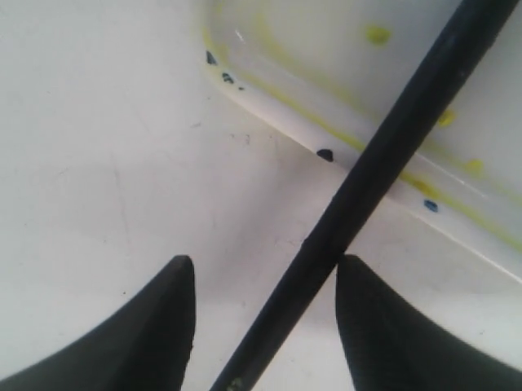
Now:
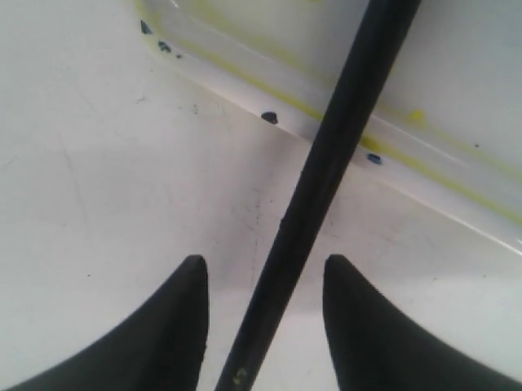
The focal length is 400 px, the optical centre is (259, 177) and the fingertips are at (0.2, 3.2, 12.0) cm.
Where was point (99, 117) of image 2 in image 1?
[152, 138]
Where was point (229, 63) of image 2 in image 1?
[289, 98]
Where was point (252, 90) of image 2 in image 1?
[309, 126]
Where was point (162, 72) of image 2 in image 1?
[219, 101]
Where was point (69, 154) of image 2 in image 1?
[119, 169]
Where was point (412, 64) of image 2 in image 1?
[474, 114]
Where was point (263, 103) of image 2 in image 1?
[319, 140]
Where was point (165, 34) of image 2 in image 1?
[230, 66]
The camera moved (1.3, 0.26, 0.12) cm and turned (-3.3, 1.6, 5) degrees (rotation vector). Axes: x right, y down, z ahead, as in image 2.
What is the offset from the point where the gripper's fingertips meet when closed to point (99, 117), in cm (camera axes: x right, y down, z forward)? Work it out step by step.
Same point in image 1: (152, 138)
Lens distortion: small
Corrected for the turn = (152, 138) rotated by (3.3, -1.6, -5) degrees = (135, 124)
Shift in x = 135 - 99 = 36 px
Pixels from centre = 135 - 259 = -124 px
Depth = (focal length * move right - pixels from centre * move ahead) / shift = (400 * 1.3 - (-124) * 0.12) / 36 = (520 - (-14.88)) / 36 = 534.88 / 36 = 14.9 cm
Right of the camera = (x - centre x) * depth / focal length = (99 - 259) * 14.9 / 400 = -6.0 cm
Down from the camera = (y - centre y) * depth / focal length = (117 - 177) * 14.9 / 400 = -2.2 cm
Offset = (right, down, depth) - fingertips = (-6.0, -2.2, 14.9) - (0.2, 3.2, 12.0) = (-6.2, -5.4, 2.9) cm
If I closed now, would that point be between the fingertips? no
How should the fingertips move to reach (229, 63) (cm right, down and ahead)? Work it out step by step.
Same point in image 1: (289, 98)
Lens distortion: small
Corrected for the turn = (289, 98) rotated by (3.3, -1.6, -5) degrees = (270, 72)
Shift in x = 270 - 229 = 41 px
Pixels from centre = 270 - 259 = 11 px
Depth = (focal length * move right - pixels from centre * move ahead) / shift = (400 * 1.3 - 11 * 0.12) / 41 = (520 - 1.32) / 41 = 518.68 / 41 = 12.7 cm
Right of the camera = (x - centre x) * depth / focal length = (229 - 259) * 12.7 / 400 = -1.0 cm
Down from the camera = (y - centre y) * depth / focal length = (63 - 177) * 12.7 / 400 = -3.6 cm
Offset = (right, down, depth) - fingertips = (-1.0, -3.6, 12.7) - (0.2, 3.2, 12.0) = (-1.2, -6.8, 0.7) cm
If I closed now, would that point be between the fingertips? no
